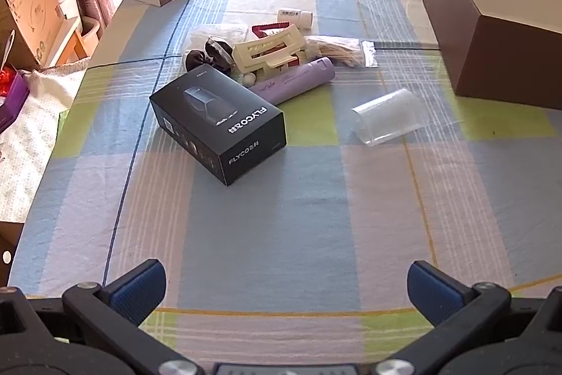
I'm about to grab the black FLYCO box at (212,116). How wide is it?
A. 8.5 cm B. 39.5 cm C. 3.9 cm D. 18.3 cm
A. 8.5 cm
